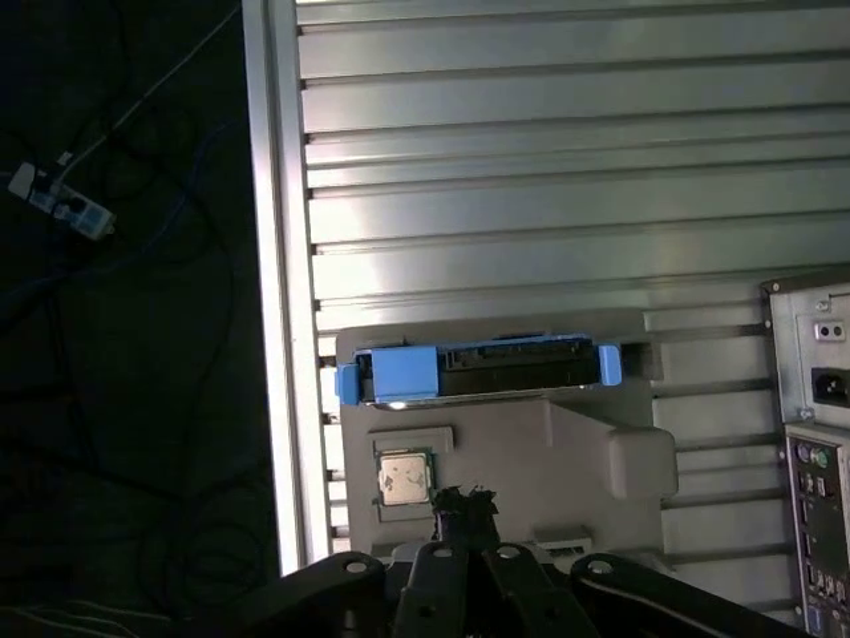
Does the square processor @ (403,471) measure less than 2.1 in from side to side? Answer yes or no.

Yes.

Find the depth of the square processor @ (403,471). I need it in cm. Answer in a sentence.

The estimated depth of the square processor @ (403,471) from the camera is 34.6 cm.

